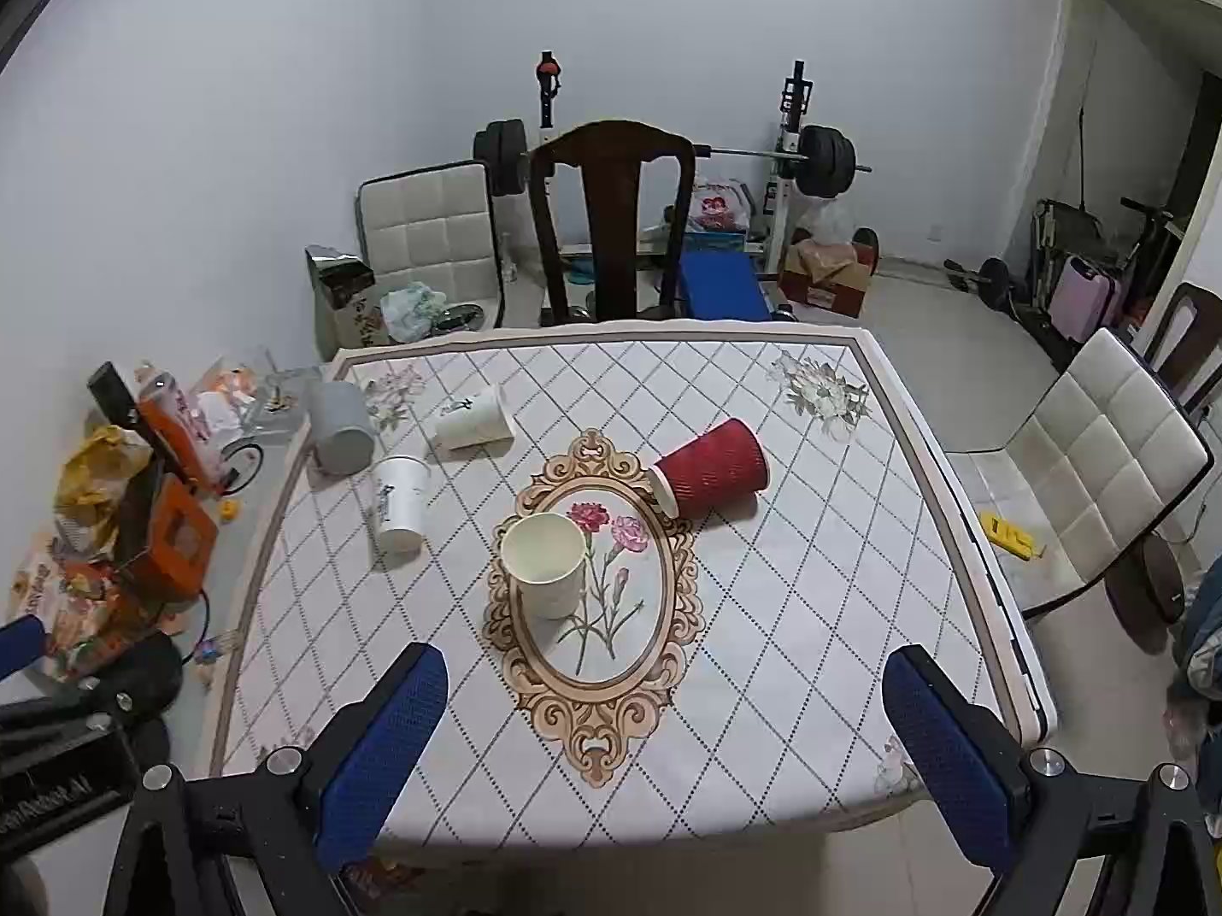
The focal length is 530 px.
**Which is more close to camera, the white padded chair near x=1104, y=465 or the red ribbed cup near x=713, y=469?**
red ribbed cup

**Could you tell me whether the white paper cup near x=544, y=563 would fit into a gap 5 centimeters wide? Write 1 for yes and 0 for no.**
0

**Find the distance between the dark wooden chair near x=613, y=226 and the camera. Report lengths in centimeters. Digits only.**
126.4

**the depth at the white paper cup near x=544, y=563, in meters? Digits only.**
0.450

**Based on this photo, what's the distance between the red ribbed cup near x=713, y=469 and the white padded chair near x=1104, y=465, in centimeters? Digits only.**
92.5

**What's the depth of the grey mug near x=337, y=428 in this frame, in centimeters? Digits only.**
56.8

